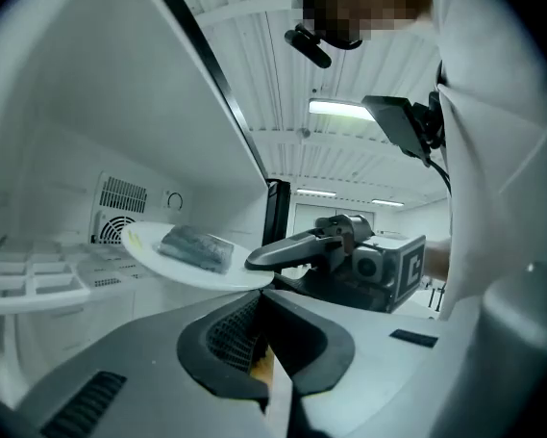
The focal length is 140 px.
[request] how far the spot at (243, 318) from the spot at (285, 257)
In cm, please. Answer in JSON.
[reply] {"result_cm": 7.4}
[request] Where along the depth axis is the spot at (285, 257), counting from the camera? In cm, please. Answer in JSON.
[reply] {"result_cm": 14.4}
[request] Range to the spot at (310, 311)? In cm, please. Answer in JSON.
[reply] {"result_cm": 7.3}
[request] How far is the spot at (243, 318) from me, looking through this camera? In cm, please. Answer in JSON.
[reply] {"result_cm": 8.1}
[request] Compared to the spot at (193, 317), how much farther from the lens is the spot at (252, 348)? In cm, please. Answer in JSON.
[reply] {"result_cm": 2.6}
